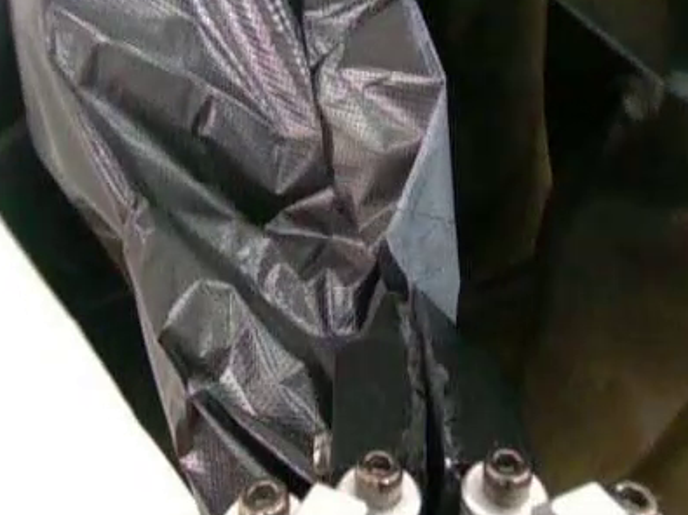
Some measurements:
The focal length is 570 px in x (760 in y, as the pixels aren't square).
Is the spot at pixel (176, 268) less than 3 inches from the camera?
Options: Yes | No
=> No
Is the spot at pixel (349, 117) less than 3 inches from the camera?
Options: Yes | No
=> No
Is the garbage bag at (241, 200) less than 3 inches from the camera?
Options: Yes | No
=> No
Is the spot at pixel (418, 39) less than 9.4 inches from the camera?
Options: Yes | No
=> Yes
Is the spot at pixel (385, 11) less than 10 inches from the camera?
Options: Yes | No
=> Yes
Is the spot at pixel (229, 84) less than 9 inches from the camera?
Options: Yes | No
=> Yes
